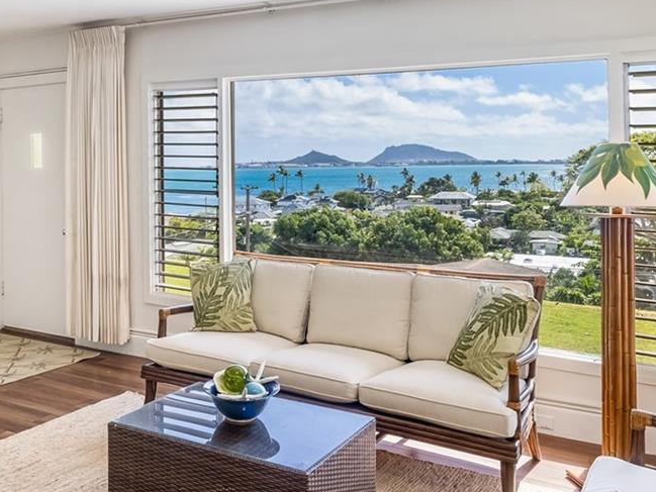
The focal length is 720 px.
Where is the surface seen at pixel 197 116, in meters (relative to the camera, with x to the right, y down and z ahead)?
(-0.98, -0.96, 5.16)

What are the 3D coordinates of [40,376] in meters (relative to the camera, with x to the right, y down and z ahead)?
(-2.01, 0.89, 4.94)

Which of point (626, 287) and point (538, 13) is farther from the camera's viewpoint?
point (538, 13)

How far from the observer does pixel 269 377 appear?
3574 mm

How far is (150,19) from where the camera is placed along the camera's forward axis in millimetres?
5089

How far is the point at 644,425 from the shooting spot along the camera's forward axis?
255cm

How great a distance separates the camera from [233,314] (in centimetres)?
419

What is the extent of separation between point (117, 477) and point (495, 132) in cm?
283

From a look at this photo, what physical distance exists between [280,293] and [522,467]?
1.54m

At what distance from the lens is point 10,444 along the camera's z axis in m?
3.74

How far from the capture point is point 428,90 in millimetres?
4481

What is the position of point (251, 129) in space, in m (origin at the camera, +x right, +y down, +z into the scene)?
(-0.57, -0.85, 5.09)

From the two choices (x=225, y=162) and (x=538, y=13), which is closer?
(x=538, y=13)

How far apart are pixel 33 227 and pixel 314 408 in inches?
152

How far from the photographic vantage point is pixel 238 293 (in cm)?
423

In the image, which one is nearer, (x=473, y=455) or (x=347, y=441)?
(x=347, y=441)

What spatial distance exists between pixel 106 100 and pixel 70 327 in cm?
183

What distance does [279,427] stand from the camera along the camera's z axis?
2.84 meters

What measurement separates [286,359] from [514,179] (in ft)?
5.70

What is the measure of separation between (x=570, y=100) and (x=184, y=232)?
9.30 ft

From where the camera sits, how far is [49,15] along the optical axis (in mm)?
4910

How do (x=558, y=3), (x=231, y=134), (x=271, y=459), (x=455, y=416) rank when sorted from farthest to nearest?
(x=231, y=134) > (x=558, y=3) > (x=455, y=416) > (x=271, y=459)

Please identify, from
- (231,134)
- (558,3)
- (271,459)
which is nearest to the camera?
(271,459)
